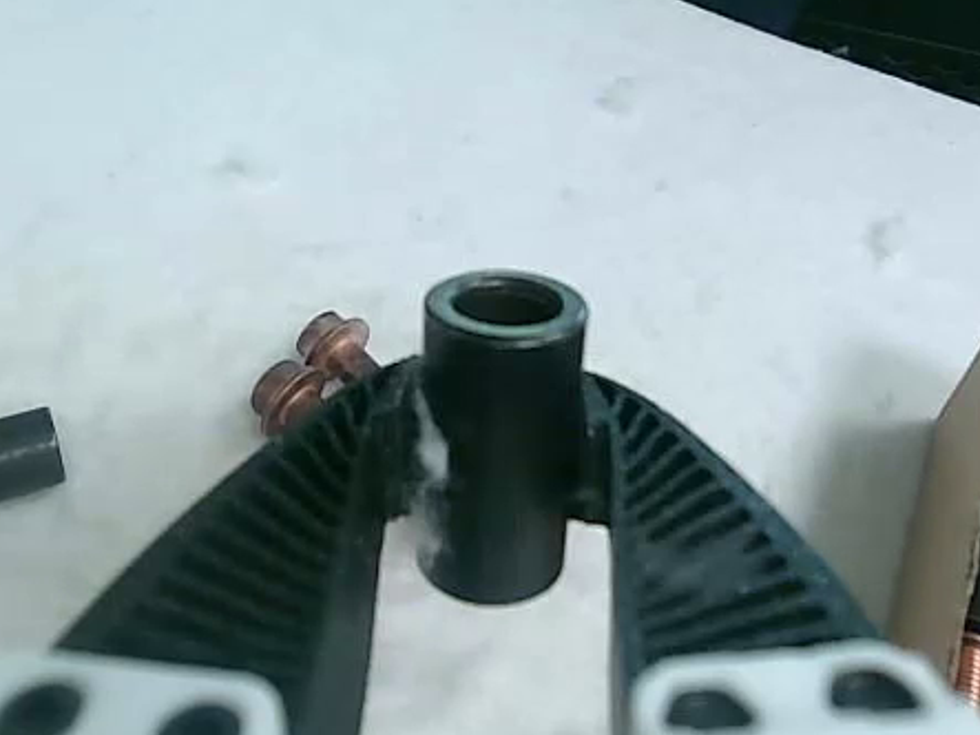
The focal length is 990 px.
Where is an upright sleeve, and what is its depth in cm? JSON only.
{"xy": [505, 364], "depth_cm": 11.9}
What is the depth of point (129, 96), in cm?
34.5
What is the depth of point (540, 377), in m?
0.121
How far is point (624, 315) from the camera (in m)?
0.300
